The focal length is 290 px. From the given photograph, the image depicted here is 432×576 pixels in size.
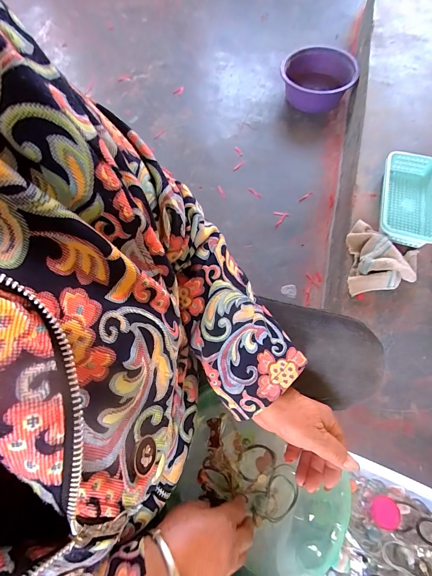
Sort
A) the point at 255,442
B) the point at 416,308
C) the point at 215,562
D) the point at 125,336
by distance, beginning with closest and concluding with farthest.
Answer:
the point at 125,336
the point at 215,562
the point at 255,442
the point at 416,308

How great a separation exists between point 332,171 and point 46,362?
1113 millimetres

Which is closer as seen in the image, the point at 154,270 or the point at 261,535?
the point at 154,270

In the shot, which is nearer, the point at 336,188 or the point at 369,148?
the point at 369,148

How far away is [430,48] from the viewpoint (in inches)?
37.38

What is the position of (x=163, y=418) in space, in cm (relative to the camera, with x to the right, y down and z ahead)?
(-4.0, 9.9, 21.7)

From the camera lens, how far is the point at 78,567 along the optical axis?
0.16 metres

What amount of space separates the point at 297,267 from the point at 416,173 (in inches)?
15.29

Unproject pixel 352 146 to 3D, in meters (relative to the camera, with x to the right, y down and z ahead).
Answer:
(0.447, -0.465, 0.936)

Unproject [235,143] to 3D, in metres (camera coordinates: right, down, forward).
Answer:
(0.078, -0.573, 1.133)

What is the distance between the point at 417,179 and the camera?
0.76 metres

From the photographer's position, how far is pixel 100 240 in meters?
0.18

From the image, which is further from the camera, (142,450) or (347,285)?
(347,285)

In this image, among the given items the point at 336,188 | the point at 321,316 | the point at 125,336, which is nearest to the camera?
the point at 125,336

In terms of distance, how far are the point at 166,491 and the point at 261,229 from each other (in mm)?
819

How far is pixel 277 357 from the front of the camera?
32.3 cm

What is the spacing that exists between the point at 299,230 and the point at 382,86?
1.658ft

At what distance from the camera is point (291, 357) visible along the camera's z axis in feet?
1.06

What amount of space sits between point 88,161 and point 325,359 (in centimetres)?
31.8

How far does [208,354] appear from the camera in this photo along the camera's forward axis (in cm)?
31.7

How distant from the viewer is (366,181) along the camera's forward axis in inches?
30.74

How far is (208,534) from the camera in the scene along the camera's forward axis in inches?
11.25
